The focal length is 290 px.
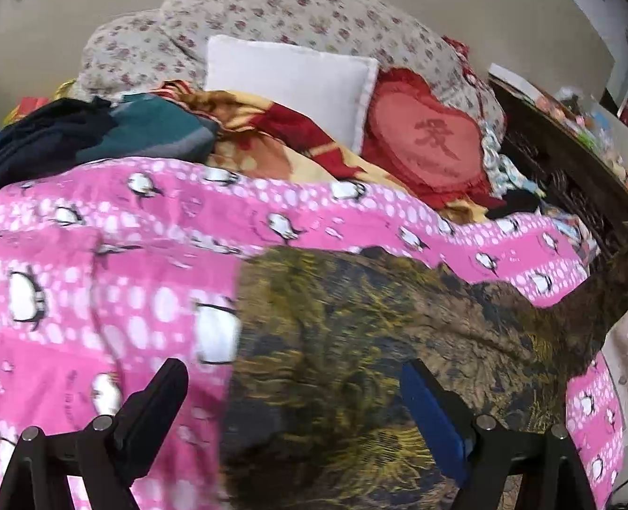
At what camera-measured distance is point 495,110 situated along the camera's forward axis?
766mm

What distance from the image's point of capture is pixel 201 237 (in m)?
0.301

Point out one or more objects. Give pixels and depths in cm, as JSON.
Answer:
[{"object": "pink penguin-print blanket", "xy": [76, 304], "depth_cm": 15.1}]

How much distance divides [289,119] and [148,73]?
16.11 inches

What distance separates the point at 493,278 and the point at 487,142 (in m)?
0.461

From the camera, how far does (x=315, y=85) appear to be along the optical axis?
0.563 m

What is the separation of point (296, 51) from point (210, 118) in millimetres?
265

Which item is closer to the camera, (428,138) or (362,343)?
(362,343)

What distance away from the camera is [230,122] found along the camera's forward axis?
498mm

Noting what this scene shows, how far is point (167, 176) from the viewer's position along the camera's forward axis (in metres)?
0.323

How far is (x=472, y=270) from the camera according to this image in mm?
438

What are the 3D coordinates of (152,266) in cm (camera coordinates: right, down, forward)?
(-12.0, 0.6, 19.1)

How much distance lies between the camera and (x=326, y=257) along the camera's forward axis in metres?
0.211

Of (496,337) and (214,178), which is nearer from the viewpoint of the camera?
(496,337)

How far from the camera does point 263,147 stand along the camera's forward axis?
1.686 ft

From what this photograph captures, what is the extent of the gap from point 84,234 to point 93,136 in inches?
9.56

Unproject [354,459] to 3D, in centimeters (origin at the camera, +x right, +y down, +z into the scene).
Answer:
(3.0, 13.7, 15.9)
